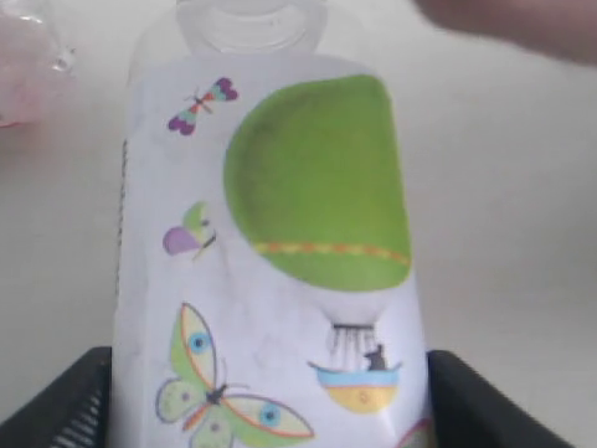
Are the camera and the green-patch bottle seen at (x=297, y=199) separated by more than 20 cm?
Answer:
No
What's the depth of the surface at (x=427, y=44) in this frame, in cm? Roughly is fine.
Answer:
Maybe 24 cm.
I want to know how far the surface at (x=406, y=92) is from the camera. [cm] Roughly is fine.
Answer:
Looks like 23 cm.
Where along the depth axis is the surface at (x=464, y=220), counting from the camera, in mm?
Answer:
About 215 mm from the camera.
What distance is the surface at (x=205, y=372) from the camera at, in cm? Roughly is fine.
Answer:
Maybe 9 cm.
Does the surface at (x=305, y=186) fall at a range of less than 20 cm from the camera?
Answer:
Yes
